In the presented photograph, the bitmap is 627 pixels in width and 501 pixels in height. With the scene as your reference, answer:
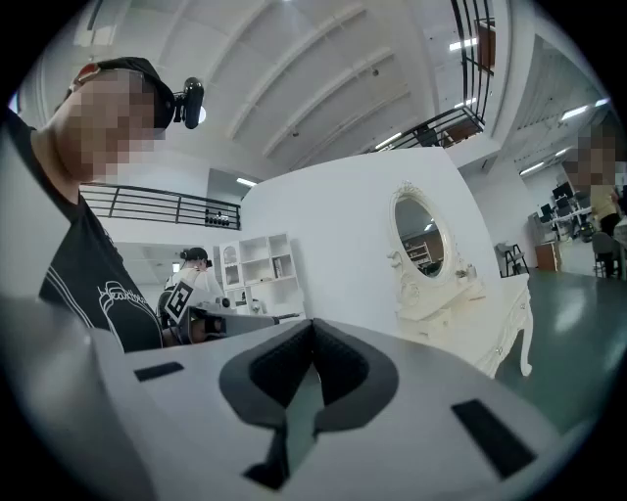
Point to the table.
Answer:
(466,293)

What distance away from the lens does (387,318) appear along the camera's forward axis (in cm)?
135.0

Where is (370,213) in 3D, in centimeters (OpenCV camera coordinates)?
(64.4, -38.1, 155.8)

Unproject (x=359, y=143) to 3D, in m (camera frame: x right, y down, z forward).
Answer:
(1.789, -4.066, 4.885)

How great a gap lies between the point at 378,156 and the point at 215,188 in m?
4.432

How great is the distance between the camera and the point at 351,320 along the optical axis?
1638 mm

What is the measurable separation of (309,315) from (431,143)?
422.8 cm

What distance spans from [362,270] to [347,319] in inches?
25.25

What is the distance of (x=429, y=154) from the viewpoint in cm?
108.5

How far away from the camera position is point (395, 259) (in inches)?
28.65

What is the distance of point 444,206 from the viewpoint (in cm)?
95.1

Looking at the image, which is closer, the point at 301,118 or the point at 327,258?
the point at 327,258

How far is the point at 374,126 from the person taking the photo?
4412 mm

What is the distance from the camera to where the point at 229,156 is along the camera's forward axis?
419.3 centimetres

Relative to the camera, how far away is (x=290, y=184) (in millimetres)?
2486

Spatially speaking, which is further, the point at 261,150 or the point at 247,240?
the point at 261,150

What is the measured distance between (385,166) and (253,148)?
18.118 feet

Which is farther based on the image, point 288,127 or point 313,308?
point 288,127
